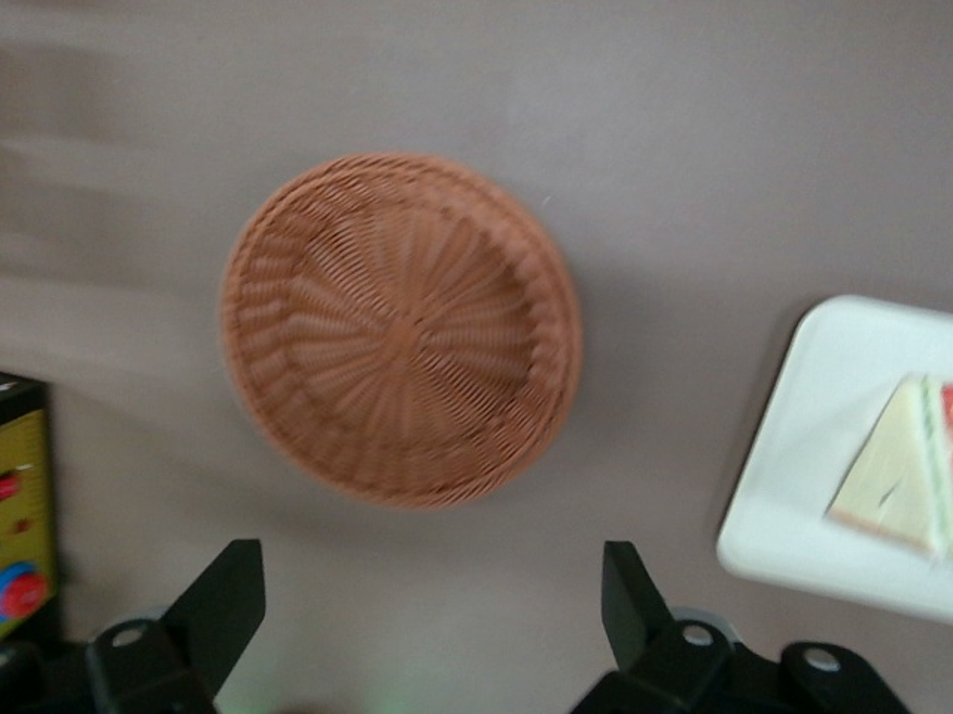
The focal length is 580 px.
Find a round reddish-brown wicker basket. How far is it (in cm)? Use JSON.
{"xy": [402, 333], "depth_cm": 50.5}
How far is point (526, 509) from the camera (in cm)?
55.7
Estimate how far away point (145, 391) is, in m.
0.565
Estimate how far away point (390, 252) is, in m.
0.483
